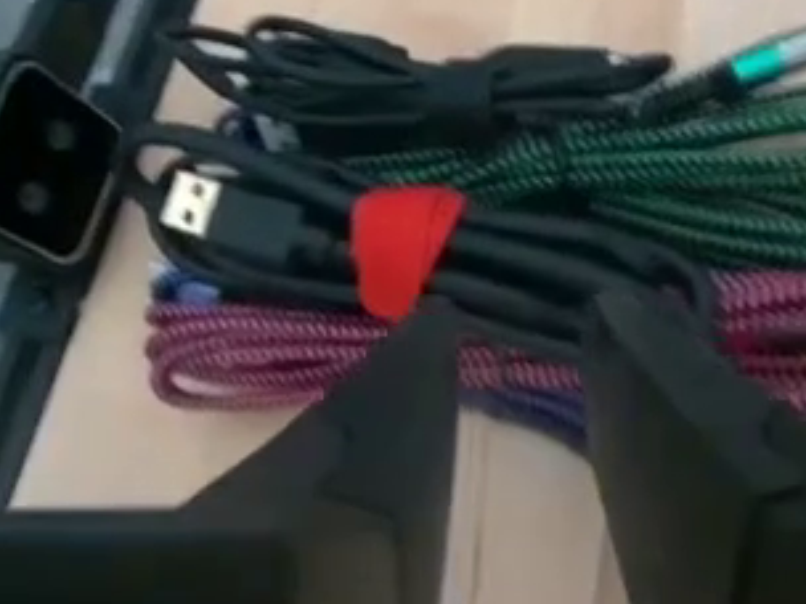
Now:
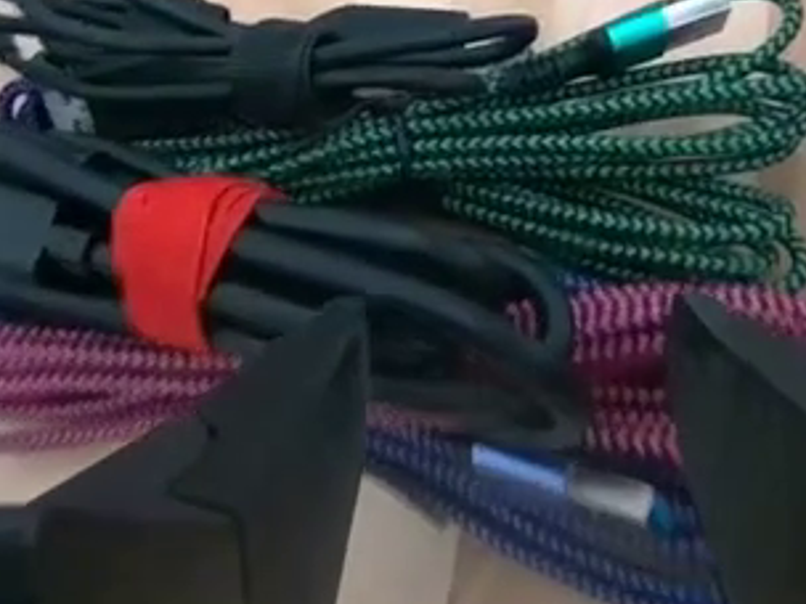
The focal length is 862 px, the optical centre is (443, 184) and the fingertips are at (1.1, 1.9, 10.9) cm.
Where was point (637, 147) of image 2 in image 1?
[759, 160]
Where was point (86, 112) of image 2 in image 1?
[294, 134]
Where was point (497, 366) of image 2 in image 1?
[661, 335]
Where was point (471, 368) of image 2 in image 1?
[642, 336]
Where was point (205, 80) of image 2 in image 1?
[399, 110]
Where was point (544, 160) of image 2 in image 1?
[681, 172]
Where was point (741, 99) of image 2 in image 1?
out of view
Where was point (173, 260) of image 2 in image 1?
[402, 253]
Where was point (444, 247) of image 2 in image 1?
[612, 242]
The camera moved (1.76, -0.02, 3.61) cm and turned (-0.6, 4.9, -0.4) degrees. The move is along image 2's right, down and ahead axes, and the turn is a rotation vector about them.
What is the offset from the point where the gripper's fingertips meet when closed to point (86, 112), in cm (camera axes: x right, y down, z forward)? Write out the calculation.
In image 1: (294, 134)
Lens distortion: small
Without the rotation = (294, 134) rotated by (0.6, -4.9, 0.4) degrees = (217, 123)
Disparity in x = 217 - 86 = 131 px
Pixels from centre = 217 - 443 = -226 px
Depth = (focal length * move right - pixels from centre * move ahead) / disparity = (862 * 1.76 - (-226) * 3.61) / 131 = (1517.12 - (-815.86)) / 131 = 2332.98 / 131 = 17.8 cm
Right of the camera = (x - centre x) * depth / focal length = (86 - 443) * 17.8 / 862 = -7.4 cm
Down from the camera = (y - centre y) * depth / focal length = (112 - 184) * 17.8 / 862 = -1.5 cm
From the fingertips = (right, down, depth) - fingertips = (-7.4, -1.5, 17.8) - (1.1, 1.9, 10.9) = (-8.5, -3.4, 6.9) cm
Between the fingers? no
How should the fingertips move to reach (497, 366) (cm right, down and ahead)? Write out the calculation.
In image 1: (661, 335)
Lens distortion: small
Without the rotation = (661, 335) rotated by (0.6, -4.9, 0.4) degrees = (583, 324)
Disparity in x = 583 - 497 = 86 px
Pixels from centre = 583 - 443 = 140 px
Depth = (focal length * move right - pixels from centre * move ahead) / disparity = (862 * 1.76 - 140 * 3.61) / 86 = (1517.12 - 505.4) / 86 = 1011.72 / 86 = 11.8 cm
Right of the camera = (x - centre x) * depth / focal length = (497 - 443) * 11.8 / 862 = 0.7 cm
Down from the camera = (y - centre y) * depth / focal length = (366 - 184) * 11.8 / 862 = 2.5 cm
From the fingertips = (right, down, depth) - fingertips = (0.7, 2.5, 11.8) - (1.1, 1.9, 10.9) = (-0.4, 0.6, 0.9) cm
Between the fingers? maybe
